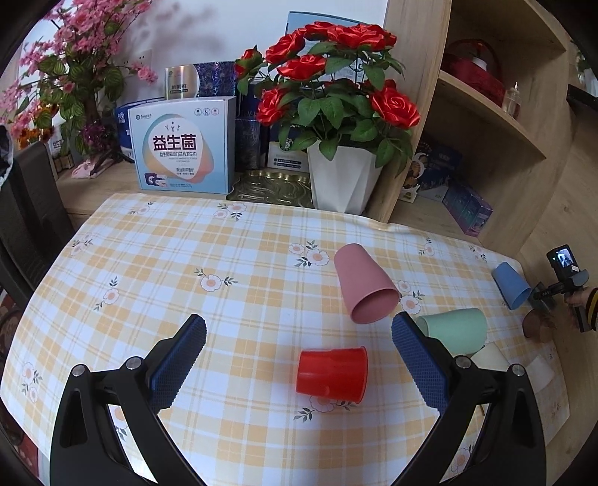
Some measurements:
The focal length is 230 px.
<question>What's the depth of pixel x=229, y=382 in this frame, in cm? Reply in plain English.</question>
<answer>In this image, the depth of pixel x=229, y=382 is roughly 21.8 cm.</answer>
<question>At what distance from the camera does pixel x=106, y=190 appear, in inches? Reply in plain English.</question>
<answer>Along the camera's viewing axis, pixel x=106, y=190 is 20.2 in out.</answer>
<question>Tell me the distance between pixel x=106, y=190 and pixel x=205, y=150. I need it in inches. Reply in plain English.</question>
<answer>Between pixel x=106, y=190 and pixel x=205, y=150, the distance is 15.2 in.</answer>
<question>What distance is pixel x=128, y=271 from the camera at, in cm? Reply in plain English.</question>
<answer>In this image, the depth of pixel x=128, y=271 is roughly 29.8 cm.</answer>
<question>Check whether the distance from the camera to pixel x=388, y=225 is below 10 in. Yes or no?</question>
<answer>No</answer>
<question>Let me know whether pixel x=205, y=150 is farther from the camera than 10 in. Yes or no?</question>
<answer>Yes</answer>
